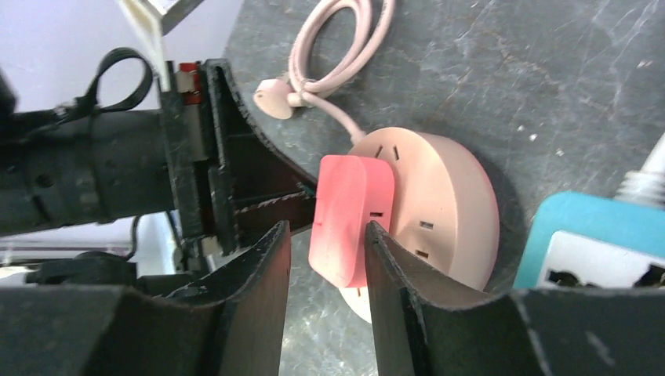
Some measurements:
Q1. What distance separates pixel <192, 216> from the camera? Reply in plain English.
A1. Depth: 16.5 centimetres.

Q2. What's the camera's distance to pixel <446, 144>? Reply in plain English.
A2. The depth is 15.7 centimetres.

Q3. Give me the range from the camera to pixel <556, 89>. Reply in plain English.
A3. It's about 15.2 centimetres away.

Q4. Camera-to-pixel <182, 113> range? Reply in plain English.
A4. 15.7 centimetres.

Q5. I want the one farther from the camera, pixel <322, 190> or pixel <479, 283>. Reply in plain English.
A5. Pixel <322, 190> is the farther one.

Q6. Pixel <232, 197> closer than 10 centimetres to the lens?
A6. No

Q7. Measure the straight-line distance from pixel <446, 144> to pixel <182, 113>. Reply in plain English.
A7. Estimated: 12.4 centimetres.

